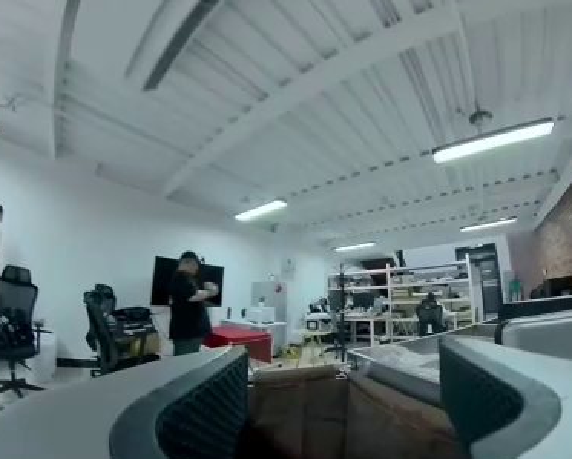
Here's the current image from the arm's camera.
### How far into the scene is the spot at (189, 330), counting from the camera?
2429 mm

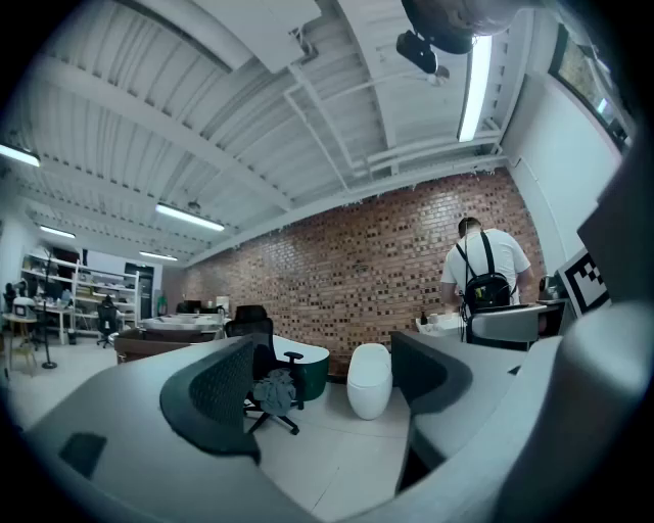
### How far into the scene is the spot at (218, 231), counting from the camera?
3372 mm

